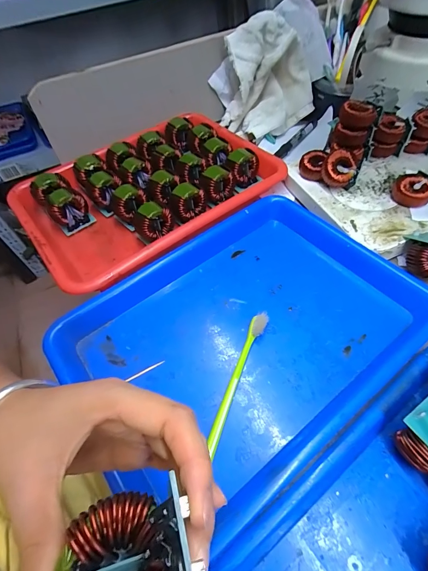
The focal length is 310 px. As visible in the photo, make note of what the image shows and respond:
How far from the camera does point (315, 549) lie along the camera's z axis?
20.9 cm

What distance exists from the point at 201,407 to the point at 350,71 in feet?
1.810

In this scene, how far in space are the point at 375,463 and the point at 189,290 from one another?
0.246 meters

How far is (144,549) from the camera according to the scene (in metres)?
0.107

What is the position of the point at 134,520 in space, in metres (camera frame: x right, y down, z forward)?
(-0.030, 0.088, 0.114)

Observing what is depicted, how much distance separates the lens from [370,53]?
27.7cm

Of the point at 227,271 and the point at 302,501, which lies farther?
the point at 227,271

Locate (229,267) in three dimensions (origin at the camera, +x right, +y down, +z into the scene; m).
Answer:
(0.020, -0.021, 0.380)

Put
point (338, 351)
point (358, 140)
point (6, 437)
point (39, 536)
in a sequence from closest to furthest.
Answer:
point (39, 536), point (6, 437), point (338, 351), point (358, 140)

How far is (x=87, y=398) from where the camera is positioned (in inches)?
5.66

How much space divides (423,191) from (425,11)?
0.183 metres

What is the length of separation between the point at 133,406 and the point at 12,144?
127.5cm

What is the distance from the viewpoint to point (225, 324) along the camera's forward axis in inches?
13.09

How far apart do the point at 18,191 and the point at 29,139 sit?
0.827 m

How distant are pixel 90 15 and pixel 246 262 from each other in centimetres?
100.8

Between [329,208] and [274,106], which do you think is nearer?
[329,208]

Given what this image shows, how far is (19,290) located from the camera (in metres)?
1.482

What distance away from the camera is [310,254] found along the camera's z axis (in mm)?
381

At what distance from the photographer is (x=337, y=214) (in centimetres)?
38.3

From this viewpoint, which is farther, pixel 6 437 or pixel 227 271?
pixel 227 271

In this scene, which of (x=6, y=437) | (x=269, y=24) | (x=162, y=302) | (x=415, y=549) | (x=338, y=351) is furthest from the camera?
(x=269, y=24)

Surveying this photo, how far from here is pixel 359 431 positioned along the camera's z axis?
0.231 m

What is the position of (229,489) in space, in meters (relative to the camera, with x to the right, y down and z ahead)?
(0.013, 0.160, 0.235)
